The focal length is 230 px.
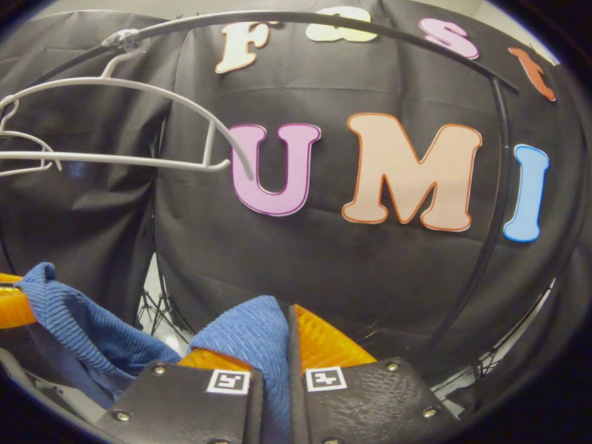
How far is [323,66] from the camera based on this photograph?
50.0 centimetres

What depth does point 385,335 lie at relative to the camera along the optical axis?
22.71 inches

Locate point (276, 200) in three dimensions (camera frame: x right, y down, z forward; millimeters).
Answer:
(-55, -66, 623)

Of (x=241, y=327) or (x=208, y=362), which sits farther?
(x=241, y=327)

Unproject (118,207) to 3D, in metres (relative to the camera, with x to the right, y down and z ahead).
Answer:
(-0.601, -0.052, 0.602)

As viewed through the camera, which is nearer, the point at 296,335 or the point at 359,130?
the point at 296,335

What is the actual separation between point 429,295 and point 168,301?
1038 millimetres

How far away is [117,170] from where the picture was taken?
0.576 metres

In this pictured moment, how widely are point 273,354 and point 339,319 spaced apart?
1.988ft

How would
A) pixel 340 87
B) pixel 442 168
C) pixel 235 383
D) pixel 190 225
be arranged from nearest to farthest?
pixel 235 383 → pixel 442 168 → pixel 340 87 → pixel 190 225

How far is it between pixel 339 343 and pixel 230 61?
2.956ft

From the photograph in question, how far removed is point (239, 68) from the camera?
0.583 meters

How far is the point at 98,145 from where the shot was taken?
497 millimetres

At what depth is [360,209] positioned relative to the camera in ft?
1.800

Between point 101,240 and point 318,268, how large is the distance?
715 millimetres

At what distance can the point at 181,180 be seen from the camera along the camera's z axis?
0.713 metres

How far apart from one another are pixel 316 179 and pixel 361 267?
0.285 meters

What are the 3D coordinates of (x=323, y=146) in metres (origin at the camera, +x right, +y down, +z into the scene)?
(0.072, -0.216, 0.548)

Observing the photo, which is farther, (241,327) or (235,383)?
(241,327)

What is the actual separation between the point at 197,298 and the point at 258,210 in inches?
19.20

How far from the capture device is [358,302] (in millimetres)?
588

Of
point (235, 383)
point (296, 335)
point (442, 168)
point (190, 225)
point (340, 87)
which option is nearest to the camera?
point (235, 383)

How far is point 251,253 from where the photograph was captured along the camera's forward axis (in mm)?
673
